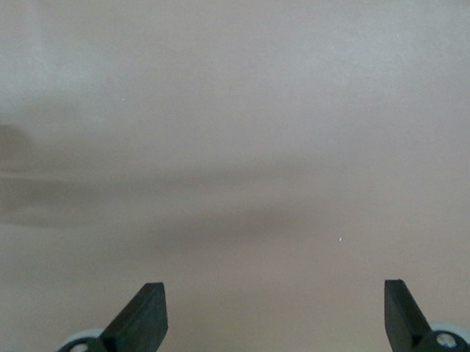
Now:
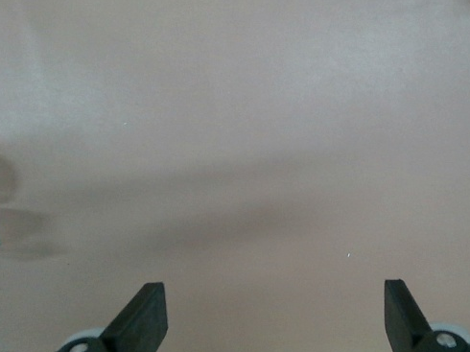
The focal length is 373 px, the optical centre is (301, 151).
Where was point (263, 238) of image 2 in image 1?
[256, 218]
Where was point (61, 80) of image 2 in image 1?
[62, 53]
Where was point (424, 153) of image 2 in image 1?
[418, 140]
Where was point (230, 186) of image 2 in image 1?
[225, 165]
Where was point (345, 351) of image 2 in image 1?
[333, 334]
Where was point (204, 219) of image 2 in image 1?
[198, 197]
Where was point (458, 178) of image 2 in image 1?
[452, 166]
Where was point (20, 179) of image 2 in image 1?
[18, 151]
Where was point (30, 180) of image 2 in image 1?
[27, 152]
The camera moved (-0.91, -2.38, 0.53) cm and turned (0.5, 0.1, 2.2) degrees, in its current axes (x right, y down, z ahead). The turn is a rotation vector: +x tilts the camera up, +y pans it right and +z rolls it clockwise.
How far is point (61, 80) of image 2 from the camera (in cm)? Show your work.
Match in image 1: (62, 53)
Lens distortion: small
With the camera's turn undone = (62, 53) rotated by (-0.5, -0.1, -2.2) degrees = (58, 66)
Shift in y = 66 - 80 = -14 px
Pixels from centre = 66 - 151 = -85 px
Depth = (focal length * move down - pixels from centre * move ahead) / shift = (373 * (-2.38) - (-85) * 0.53) / (-14) = (-887.74 - (-45.05)) / (-14) = -842.69 / (-14) = 60.2 cm
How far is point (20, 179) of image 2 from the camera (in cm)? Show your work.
Match in image 1: (18, 151)
Lens distortion: small
With the camera's turn undone = (18, 151) rotated by (-0.5, -0.1, -2.2) degrees = (17, 165)
Shift in y = 165 - 179 = -14 px
Pixels from centre = 165 - 151 = 14 px
Depth = (focal length * move down - pixels from centre * move ahead) / shift = (373 * (-2.38) - 14 * 0.53) / (-14) = (-887.74 - 7.42) / (-14) = -895.16 / (-14) = 63.9 cm
